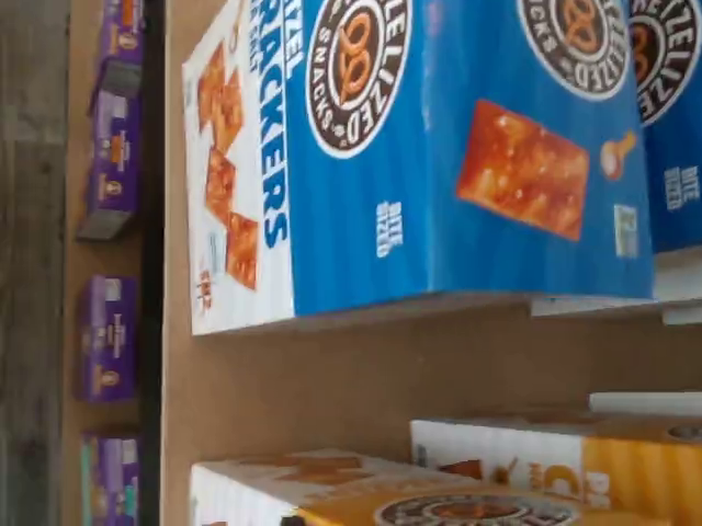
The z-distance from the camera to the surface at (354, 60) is 18.3 cm.
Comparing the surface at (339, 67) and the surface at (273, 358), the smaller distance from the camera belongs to the surface at (339, 67).
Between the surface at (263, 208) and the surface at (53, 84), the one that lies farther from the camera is the surface at (53, 84).
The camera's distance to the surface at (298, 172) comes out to 21.0 cm.
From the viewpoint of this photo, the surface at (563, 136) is 15.9 cm away.
